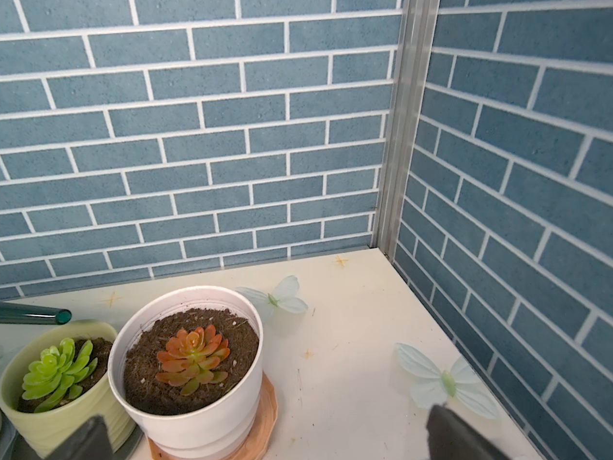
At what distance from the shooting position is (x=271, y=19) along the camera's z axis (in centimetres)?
42.5

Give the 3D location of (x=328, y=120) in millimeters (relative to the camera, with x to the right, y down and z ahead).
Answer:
(30, -155, 513)

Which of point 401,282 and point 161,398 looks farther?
point 401,282

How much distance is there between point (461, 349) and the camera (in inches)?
19.40

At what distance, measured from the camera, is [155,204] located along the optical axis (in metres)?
0.49

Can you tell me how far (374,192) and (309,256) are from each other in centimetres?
15.8

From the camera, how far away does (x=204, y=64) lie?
42.1cm

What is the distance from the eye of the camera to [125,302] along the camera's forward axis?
0.47 meters

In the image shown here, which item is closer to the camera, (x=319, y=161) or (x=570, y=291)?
(x=570, y=291)

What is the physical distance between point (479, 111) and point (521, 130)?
0.06 metres

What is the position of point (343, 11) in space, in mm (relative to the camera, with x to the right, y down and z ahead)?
(45, -269, 450)

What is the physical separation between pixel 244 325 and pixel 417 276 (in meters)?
0.36

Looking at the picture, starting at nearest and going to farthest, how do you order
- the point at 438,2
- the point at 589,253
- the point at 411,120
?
1. the point at 589,253
2. the point at 438,2
3. the point at 411,120

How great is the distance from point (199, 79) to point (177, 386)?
35.7cm

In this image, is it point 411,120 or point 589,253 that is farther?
point 411,120

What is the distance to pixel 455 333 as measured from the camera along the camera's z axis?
1.648ft

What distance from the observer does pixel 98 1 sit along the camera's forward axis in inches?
13.99

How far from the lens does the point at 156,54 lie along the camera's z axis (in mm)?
398

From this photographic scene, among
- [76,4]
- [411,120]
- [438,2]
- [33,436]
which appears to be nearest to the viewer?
[33,436]

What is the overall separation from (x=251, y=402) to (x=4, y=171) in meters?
0.45

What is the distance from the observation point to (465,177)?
17.49 inches

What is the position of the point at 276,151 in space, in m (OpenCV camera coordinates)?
(-0.049, -0.112, 0.510)

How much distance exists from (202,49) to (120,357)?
1.169 ft
